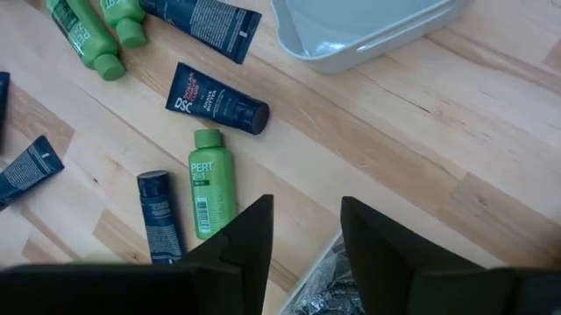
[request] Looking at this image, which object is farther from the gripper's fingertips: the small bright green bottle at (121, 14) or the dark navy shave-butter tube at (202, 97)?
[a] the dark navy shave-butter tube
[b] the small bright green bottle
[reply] [b]
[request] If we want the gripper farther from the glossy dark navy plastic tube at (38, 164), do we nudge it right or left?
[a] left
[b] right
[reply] [b]
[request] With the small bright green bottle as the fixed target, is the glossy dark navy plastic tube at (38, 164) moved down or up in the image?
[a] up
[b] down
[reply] [a]
